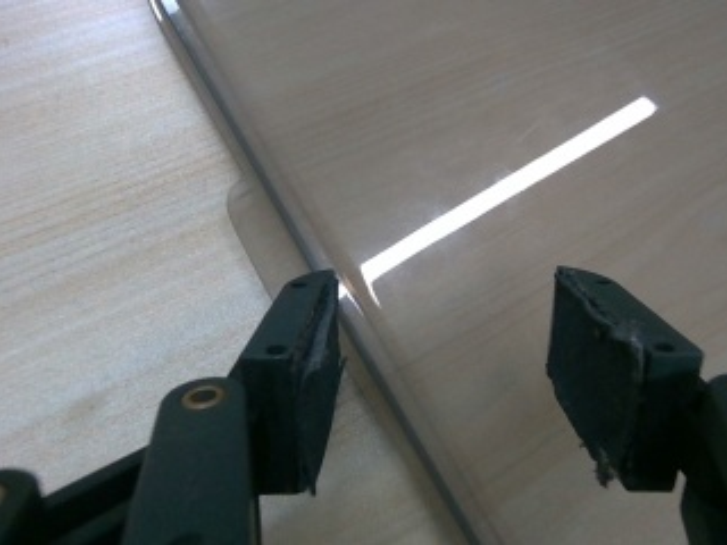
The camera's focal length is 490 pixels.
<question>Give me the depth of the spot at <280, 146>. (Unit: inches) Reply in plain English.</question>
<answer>The spot at <280, 146> is at a depth of 6.1 inches.</answer>
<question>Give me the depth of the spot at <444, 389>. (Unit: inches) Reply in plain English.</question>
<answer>The spot at <444, 389> is at a depth of 5.3 inches.</answer>
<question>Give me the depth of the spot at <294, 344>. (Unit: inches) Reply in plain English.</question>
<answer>The spot at <294, 344> is at a depth of 2.8 inches.</answer>
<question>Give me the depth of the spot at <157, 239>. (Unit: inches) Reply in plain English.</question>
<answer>The spot at <157, 239> is at a depth of 5.7 inches.</answer>
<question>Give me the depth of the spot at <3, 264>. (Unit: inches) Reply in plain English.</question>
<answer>The spot at <3, 264> is at a depth of 5.5 inches.</answer>
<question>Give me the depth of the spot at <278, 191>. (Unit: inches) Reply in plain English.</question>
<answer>The spot at <278, 191> is at a depth of 5.8 inches.</answer>
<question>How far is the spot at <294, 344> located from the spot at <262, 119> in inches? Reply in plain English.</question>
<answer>Measured point to point, the spot at <294, 344> and the spot at <262, 119> are 4.2 inches apart.</answer>
